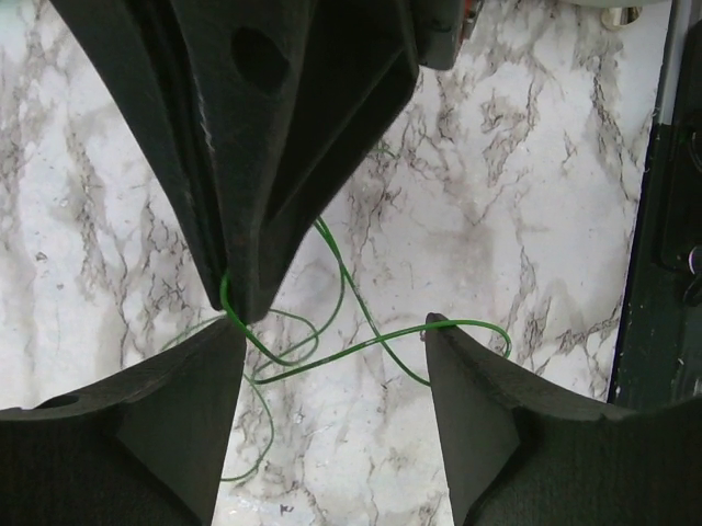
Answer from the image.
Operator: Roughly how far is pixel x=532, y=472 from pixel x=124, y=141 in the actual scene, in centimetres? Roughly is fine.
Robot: approximately 34 centimetres
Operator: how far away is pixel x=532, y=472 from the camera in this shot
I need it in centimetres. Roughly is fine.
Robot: approximately 6 centimetres
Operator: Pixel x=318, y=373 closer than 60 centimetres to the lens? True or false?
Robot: true
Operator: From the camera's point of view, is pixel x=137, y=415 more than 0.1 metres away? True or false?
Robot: false
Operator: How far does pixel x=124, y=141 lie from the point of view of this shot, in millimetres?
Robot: approximately 310 millimetres
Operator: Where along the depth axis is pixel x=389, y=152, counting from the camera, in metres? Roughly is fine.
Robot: approximately 0.32 metres
